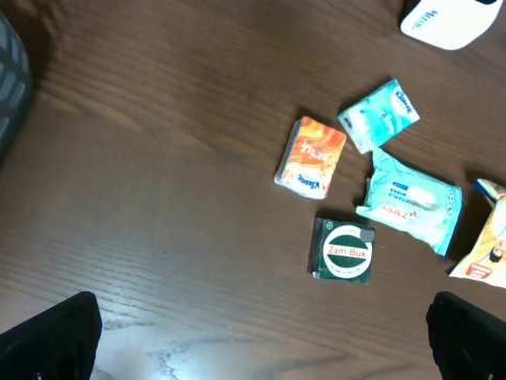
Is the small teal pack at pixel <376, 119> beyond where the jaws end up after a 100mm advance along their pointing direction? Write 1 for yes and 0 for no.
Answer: 1
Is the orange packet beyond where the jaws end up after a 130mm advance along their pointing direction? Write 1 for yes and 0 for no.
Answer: 1
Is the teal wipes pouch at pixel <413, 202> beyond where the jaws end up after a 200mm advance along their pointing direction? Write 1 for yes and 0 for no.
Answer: 1
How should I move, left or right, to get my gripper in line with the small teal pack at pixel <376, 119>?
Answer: right
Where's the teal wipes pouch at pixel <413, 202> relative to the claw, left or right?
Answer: right
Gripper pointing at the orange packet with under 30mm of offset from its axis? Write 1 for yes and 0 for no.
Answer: 0
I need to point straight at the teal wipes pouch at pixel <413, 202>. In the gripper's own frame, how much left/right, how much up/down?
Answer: right 165mm, down 102mm
